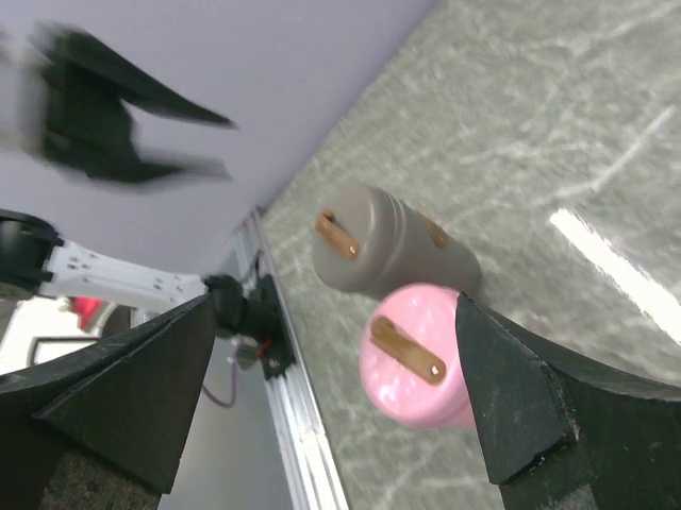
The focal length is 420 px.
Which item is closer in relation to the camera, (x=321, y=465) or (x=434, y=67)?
(x=321, y=465)

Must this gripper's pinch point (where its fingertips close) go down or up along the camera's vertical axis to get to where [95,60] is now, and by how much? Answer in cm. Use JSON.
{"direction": "up", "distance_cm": 14.0}

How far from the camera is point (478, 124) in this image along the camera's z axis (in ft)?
1.83

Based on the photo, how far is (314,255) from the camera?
17.02 inches

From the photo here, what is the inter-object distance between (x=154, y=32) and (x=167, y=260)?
0.48m

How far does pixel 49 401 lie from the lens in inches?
2.69

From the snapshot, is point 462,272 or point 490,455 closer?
point 490,455

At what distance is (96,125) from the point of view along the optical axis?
273 mm

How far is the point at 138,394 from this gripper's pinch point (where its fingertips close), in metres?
0.07

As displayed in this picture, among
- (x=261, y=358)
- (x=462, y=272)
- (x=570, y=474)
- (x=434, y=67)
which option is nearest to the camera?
(x=570, y=474)

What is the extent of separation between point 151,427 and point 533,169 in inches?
18.87

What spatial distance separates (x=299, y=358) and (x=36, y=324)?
1.79 m

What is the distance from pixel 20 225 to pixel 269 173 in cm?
46.5

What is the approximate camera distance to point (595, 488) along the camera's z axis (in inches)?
2.67

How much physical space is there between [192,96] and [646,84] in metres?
0.66

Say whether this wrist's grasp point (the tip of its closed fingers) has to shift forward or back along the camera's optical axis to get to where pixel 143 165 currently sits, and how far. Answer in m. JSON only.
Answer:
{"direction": "forward", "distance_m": 0.142}

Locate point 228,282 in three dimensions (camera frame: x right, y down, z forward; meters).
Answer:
(-0.189, 0.047, 0.659)

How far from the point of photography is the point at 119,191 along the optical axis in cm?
79.4

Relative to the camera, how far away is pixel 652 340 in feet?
1.14

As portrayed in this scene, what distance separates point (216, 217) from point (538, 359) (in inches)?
34.61

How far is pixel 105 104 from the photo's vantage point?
0.916 feet

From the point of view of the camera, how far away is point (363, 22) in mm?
732

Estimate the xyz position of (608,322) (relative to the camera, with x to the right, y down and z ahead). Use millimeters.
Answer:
(234, 63, 373)

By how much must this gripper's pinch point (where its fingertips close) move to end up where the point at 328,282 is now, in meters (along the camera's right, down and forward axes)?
(-0.014, 0.010, 0.255)

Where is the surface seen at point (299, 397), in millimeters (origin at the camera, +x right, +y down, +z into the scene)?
(-72, 215, 618)

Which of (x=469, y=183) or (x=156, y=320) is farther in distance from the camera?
(x=469, y=183)

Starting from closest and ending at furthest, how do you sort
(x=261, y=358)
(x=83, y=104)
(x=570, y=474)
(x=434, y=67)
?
(x=570, y=474) < (x=83, y=104) < (x=434, y=67) < (x=261, y=358)
